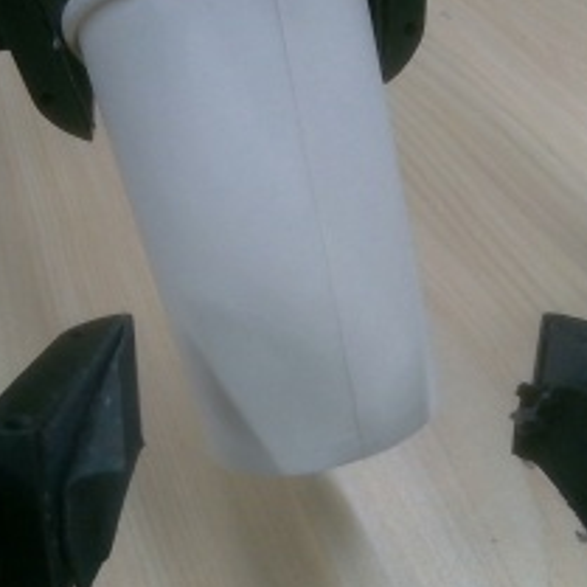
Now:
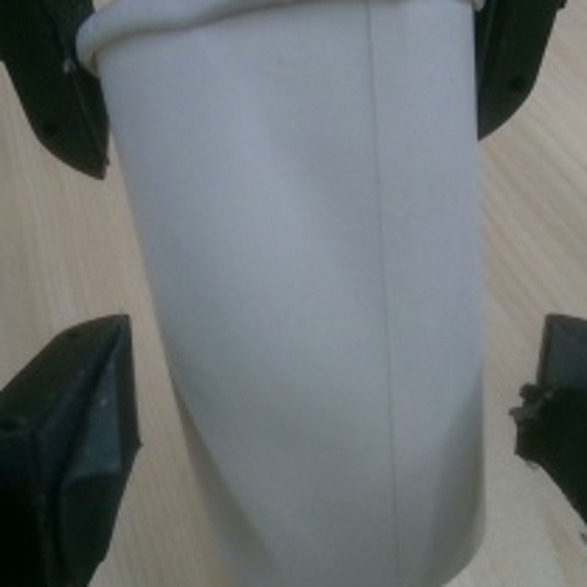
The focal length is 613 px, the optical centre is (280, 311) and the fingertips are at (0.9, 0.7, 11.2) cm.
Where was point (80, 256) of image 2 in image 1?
[82, 261]
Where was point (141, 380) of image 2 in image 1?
[145, 380]
